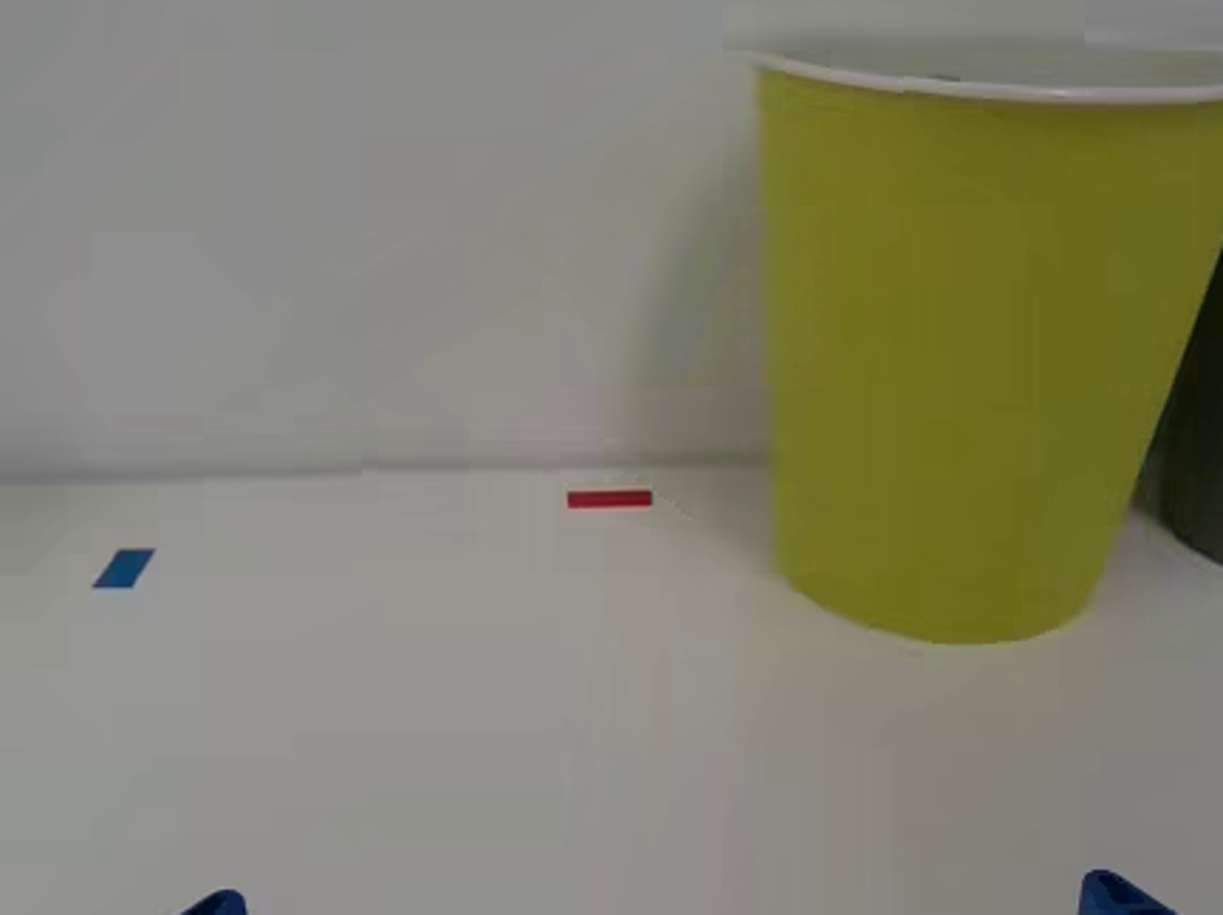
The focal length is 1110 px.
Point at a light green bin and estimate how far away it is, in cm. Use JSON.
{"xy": [989, 354], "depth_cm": 41.0}
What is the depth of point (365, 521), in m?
0.582
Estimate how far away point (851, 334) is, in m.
0.427
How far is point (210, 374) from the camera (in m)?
0.594
